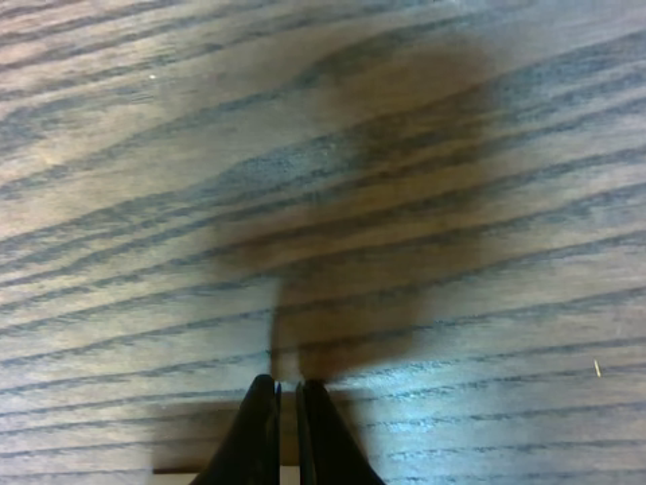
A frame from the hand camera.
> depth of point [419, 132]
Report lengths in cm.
8.1 centimeters
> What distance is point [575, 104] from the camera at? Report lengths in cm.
7.6 centimeters
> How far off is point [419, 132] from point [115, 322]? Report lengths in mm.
82 millimeters
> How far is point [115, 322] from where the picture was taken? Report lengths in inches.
4.1 inches
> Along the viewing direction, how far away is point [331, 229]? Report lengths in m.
0.089 meters
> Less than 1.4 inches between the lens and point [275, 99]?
nope
